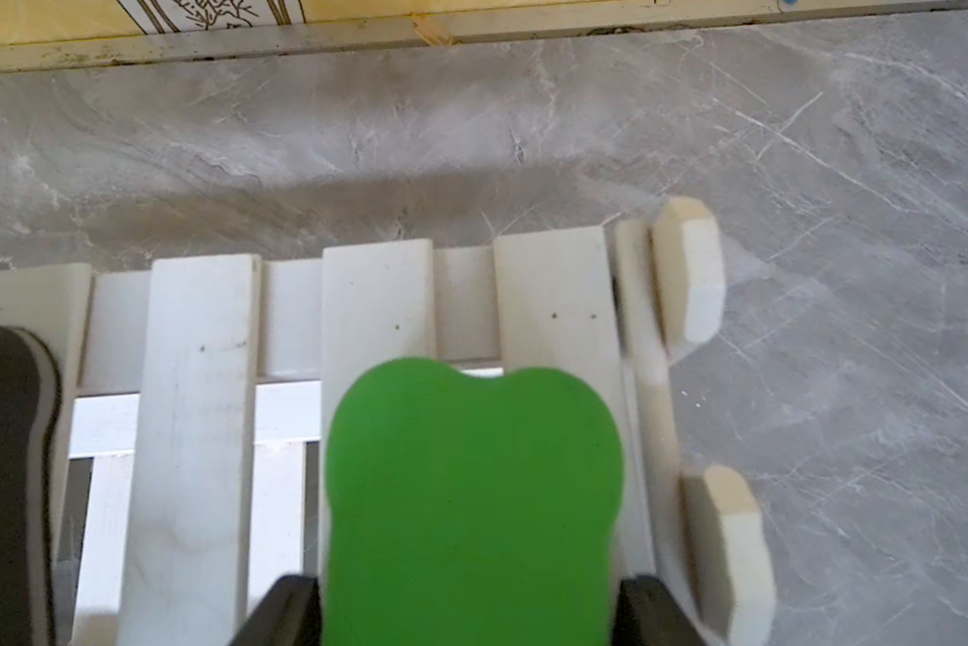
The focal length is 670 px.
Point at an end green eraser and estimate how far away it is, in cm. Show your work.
Position in the image: (470, 475)
Edges: (324, 589), (613, 596)
Size in pixels = √((613 − 324)² + (596 − 589)²) = 289 px
Physical size ≈ 3.7 cm
Depth = focal length × physical size ÷ size in pixels = 670 × 3.7 ÷ 289 = 8.6 cm
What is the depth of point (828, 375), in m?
0.38
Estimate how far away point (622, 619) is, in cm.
8.6
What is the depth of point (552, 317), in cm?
11.5
